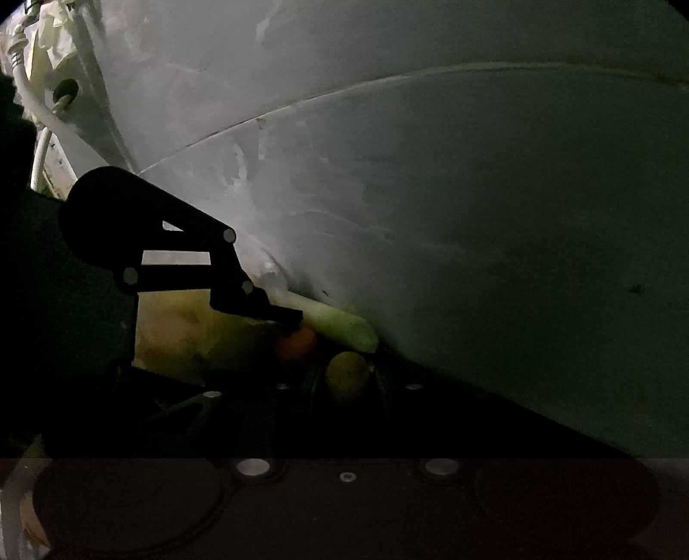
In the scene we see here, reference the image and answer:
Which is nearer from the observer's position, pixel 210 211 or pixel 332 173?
pixel 332 173

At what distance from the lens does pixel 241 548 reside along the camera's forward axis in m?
0.034

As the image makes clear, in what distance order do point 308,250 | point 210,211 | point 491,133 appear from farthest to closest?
point 210,211
point 308,250
point 491,133

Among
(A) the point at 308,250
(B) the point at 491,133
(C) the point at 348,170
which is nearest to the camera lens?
(B) the point at 491,133

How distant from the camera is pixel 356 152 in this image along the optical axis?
4.25 inches

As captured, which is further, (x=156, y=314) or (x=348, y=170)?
(x=156, y=314)

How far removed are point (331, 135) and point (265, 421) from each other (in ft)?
0.329

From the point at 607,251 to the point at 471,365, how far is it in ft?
0.297

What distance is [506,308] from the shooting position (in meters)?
0.106

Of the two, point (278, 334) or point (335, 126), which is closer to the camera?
point (335, 126)

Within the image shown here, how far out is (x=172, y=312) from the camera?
0.671 feet

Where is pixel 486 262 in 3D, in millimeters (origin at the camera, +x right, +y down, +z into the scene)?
(45, -11, 100)

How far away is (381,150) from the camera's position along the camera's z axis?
0.100 meters

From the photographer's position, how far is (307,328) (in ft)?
0.682

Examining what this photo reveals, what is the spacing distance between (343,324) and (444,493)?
147mm

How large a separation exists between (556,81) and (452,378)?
146mm

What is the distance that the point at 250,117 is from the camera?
0.441 ft

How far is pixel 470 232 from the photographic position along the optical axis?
3.83 inches

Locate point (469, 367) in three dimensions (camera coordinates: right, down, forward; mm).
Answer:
(56, 34, 145)

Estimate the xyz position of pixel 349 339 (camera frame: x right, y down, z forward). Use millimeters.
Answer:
(-1, 25, 188)

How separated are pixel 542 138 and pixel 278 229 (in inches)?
6.34

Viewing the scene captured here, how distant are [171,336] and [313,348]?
100 millimetres

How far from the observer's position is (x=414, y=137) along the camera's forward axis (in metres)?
0.087
